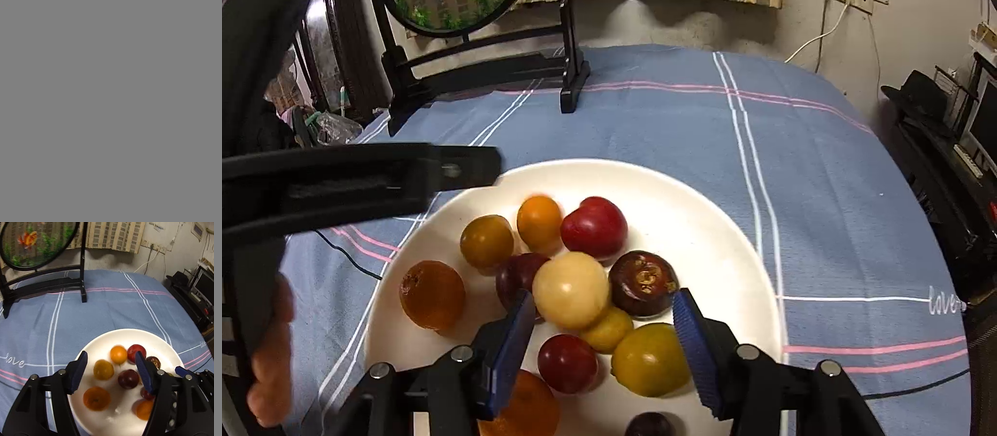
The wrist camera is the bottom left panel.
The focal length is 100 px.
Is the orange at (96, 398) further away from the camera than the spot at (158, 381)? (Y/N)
Y
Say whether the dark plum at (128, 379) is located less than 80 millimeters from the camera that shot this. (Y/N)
N
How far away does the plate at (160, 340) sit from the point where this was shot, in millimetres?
About 224 millimeters.
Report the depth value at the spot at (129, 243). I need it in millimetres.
Depth: 616 millimeters.
